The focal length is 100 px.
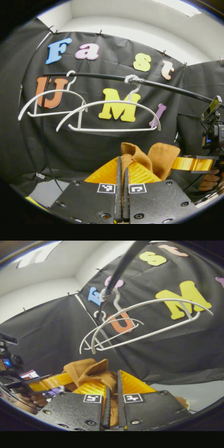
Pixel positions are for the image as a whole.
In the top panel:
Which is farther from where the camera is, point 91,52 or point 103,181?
point 91,52

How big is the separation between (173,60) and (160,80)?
0.36 m

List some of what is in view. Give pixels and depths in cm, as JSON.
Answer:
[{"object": "slim black rail", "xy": [174, 89], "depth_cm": 23.2}]

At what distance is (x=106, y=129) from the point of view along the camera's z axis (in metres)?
0.84

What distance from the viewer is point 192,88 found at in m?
0.74

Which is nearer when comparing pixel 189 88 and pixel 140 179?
pixel 140 179

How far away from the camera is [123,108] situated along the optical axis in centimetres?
82.9

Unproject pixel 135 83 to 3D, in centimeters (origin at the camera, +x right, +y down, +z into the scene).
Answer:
(6.2, -9.0, 26.5)

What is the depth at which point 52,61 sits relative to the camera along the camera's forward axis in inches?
26.26

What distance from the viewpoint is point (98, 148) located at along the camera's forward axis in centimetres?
84.0

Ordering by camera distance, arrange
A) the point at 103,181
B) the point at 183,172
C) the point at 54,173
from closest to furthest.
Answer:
the point at 103,181, the point at 183,172, the point at 54,173

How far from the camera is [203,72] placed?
0.60 meters

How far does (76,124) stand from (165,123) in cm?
82.1

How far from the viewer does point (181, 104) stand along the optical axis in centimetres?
85.9

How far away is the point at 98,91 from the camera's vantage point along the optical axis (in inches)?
30.69

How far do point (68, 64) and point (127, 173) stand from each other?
0.91 m

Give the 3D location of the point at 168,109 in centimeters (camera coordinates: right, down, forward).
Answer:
(55.6, -2.5, 88.2)

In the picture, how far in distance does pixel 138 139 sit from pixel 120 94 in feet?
1.60
